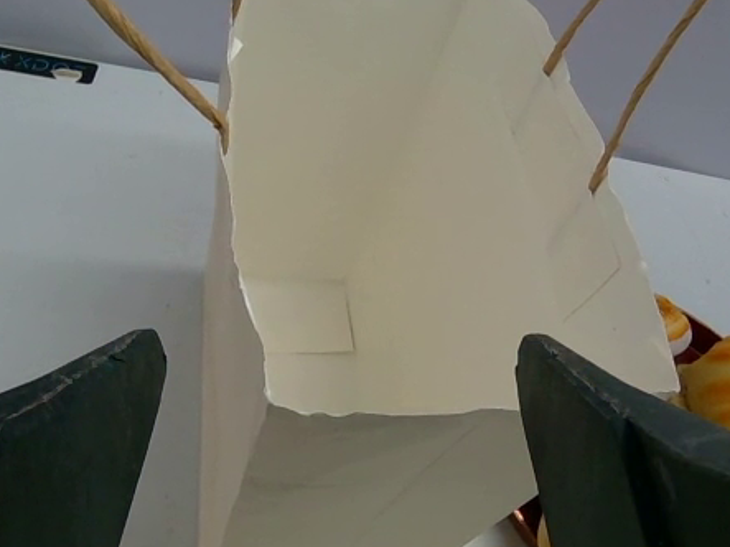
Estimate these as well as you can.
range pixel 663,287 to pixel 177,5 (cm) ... 56
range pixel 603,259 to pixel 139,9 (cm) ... 55
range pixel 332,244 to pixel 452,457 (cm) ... 32
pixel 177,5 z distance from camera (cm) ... 62
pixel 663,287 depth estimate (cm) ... 67
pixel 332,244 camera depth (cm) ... 51
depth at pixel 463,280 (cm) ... 36
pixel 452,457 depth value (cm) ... 20
